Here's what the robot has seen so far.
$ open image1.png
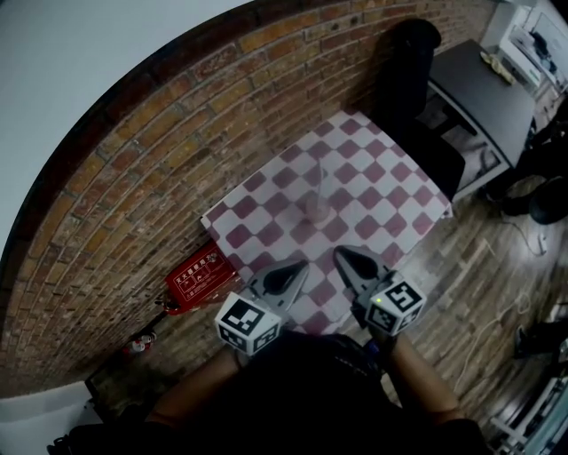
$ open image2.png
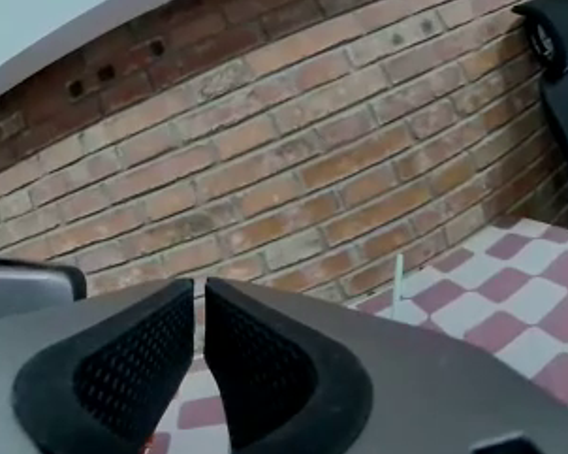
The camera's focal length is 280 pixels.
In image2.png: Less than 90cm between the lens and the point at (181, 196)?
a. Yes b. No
a
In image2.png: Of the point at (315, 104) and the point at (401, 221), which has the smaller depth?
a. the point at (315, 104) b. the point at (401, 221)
a
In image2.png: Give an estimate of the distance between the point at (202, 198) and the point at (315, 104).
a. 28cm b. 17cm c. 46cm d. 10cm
a
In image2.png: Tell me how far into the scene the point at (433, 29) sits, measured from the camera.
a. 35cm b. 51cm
b
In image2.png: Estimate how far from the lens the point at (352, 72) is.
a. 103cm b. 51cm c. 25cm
b
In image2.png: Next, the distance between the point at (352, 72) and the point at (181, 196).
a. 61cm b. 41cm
b
